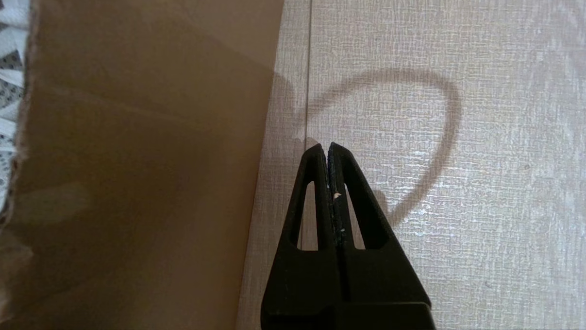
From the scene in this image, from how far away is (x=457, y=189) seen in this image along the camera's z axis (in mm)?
176

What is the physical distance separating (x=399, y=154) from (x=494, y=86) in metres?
0.07

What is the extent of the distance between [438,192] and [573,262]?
8.2 cm

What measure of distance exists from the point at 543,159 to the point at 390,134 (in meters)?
0.09

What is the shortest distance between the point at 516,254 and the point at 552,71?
0.342 ft

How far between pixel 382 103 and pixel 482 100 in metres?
0.06

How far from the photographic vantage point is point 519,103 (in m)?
0.17

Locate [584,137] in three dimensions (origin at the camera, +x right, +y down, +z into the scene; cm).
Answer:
(16.1, -1.5, 16.6)

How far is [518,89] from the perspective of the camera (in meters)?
0.17

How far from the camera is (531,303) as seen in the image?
17.1cm

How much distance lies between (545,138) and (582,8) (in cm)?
7.3

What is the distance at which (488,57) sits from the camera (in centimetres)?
17.1

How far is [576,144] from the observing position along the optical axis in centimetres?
16.6

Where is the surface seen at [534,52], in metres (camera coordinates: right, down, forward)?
(0.135, -0.062, 0.168)

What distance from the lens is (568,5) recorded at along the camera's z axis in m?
0.17

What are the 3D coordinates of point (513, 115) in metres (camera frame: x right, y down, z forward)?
(0.124, -0.028, 0.170)

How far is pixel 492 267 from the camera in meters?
0.17

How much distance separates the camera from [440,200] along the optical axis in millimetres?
177
